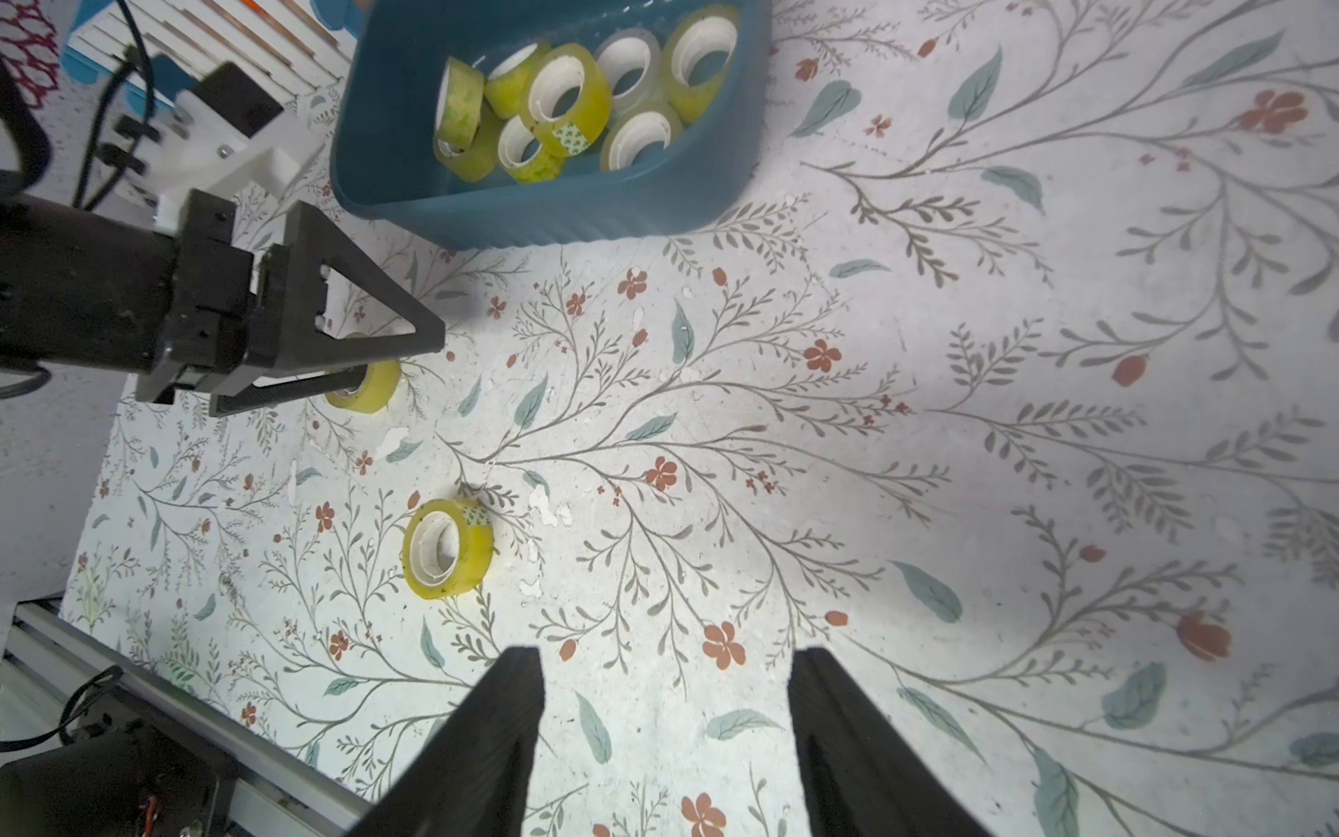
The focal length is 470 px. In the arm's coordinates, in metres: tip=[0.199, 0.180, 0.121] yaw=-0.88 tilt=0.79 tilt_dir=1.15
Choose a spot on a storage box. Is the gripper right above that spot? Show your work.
Storage box: pixel (550, 210)
Where the gripper would land: (775, 602)
Offset right in the picture ~ -0.084 m
Offset up in the picture ~ 0.159 m
Picture right, in the arm's axes = (cos(yaw), sin(yaw)) = (cos(-0.88), sin(-0.88)) = (0.637, -0.771)
Picture up, in the arm's axes = (-sin(yaw), cos(yaw)) = (0.771, 0.637)
Move = offset right * picture right + offset up * picture up = -0.084 * (0.637, -0.771) + 0.159 * (0.771, 0.637) = (0.069, 0.166) m
Goal = tip + move = (0.199, 0.180) + (0.069, 0.166) = (0.268, 0.346) m
Distance to move = sqrt(0.069**2 + 0.166**2) = 0.180 m
Lined up (within 0.02 m)? 0.180 >= 0.02, so no
